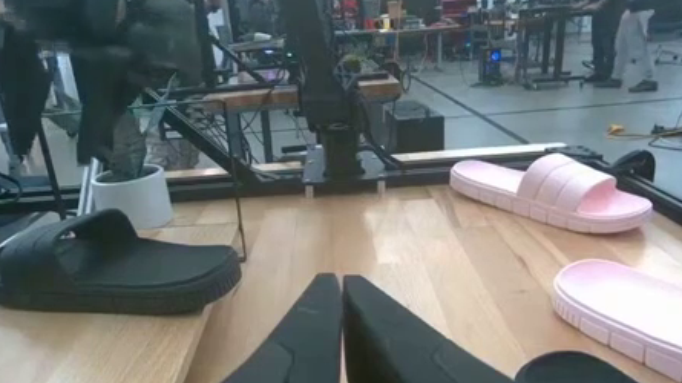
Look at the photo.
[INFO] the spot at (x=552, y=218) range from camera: 591 millimeters.
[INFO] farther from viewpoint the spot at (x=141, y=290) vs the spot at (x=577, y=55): The spot at (x=577, y=55).
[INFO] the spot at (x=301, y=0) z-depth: 629 millimeters.
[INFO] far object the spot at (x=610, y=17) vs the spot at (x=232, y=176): The spot at (x=610, y=17).
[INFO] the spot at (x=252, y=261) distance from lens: 555 millimeters.
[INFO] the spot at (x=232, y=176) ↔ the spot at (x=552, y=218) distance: 452 millimeters.
